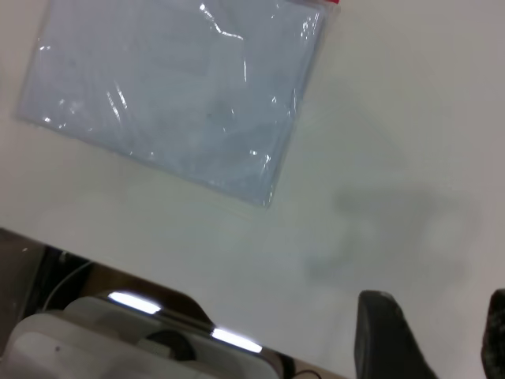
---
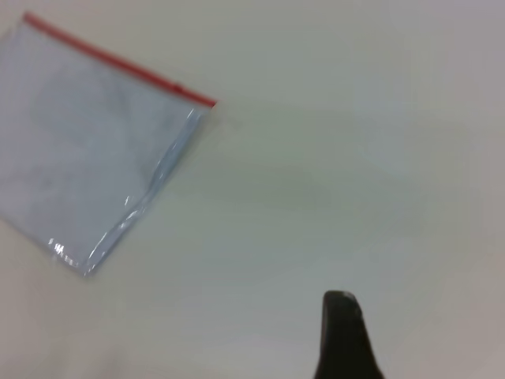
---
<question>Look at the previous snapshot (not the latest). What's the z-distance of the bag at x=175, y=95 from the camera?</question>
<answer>Maybe 21.4 inches.</answer>
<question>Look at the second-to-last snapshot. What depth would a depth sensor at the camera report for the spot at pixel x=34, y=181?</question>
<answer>That's 22.4 inches.</answer>
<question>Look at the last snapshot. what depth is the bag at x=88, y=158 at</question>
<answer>21.1 inches.</answer>
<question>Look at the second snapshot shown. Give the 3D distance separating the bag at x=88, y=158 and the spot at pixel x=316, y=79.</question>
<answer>roughly 10.8 inches</answer>
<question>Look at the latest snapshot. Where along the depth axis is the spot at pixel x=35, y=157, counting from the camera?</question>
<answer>Roughly 21.3 inches from the viewpoint.</answer>
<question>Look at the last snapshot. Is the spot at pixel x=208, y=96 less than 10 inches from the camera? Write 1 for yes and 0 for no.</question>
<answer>0</answer>
